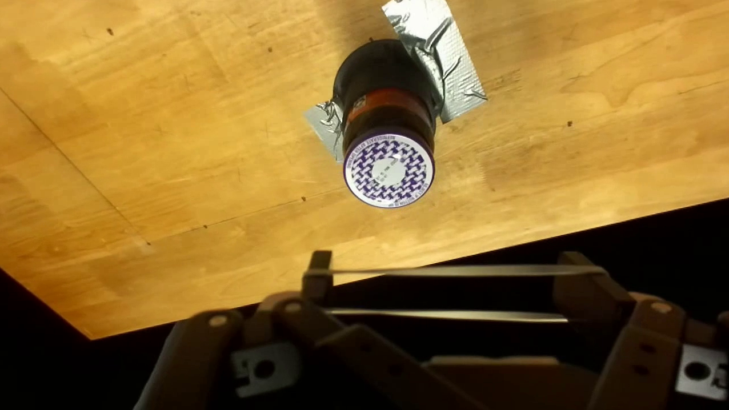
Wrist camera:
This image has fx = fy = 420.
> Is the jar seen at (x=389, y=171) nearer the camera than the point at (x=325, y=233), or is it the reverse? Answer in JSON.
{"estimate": "jar seen at (x=389, y=171)"}
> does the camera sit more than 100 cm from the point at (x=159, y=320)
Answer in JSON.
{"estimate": false}
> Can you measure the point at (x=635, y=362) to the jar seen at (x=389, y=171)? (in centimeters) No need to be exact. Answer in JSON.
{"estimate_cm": 23}
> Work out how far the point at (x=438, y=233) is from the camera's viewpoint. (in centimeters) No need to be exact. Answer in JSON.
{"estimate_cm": 52}
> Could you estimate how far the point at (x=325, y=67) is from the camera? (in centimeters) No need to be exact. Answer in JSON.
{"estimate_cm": 40}
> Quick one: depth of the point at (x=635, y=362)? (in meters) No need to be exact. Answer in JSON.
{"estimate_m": 0.09}
